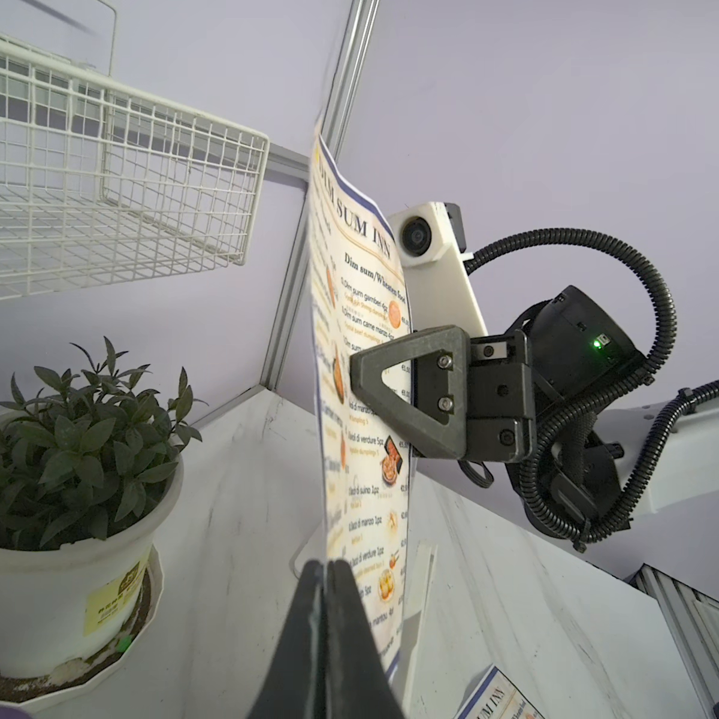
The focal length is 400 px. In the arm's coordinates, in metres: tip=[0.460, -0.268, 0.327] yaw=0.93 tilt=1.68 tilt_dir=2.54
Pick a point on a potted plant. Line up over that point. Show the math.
Potted plant: pixel (19, 540)
Spot straight below the gripper: below the image
Gap right in the image ~ -0.158 m
Gap up in the image ~ 0.127 m
Image right, in the arm's axes = (cos(yaw), sin(yaw)) = (cos(0.93), sin(0.93)) = (0.598, 0.802)
Image up, in the arm's axes = (-sin(yaw), cos(yaw)) = (-0.802, 0.598)
Move = gap right * image right + gap up * image up = -0.158 * (0.598, 0.802) + 0.127 * (-0.802, 0.598) = (-0.196, -0.051) m
New position = tip + move = (0.460, -0.268) + (-0.196, -0.051) = (0.264, -0.319) m
Length of the move = sqrt((-0.196)**2 + (-0.051)**2) = 0.203 m
Lined up before the move (within 0.02 m)? 0.203 >= 0.02, so no
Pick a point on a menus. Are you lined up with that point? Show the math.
Menus: pixel (355, 263)
Spot straight below the gripper: below the image
Gap right in the image ~ -0.005 m
Gap up in the image ~ 0.119 m
Image right, in the arm's axes = (cos(yaw), sin(yaw)) = (cos(0.93), sin(0.93)) = (0.598, 0.802)
Image up, in the arm's axes = (-sin(yaw), cos(yaw)) = (-0.802, 0.598)
Move = gap right * image right + gap up * image up = -0.005 * (0.598, 0.802) + 0.119 * (-0.802, 0.598) = (-0.098, 0.067) m
New position = tip + move = (0.460, -0.268) + (-0.098, 0.067) = (0.362, -0.201) m
Length of the move = sqrt((-0.098)**2 + 0.067**2) = 0.119 m
Lined up (within 0.02 m)? 0.119 >= 0.02, so no
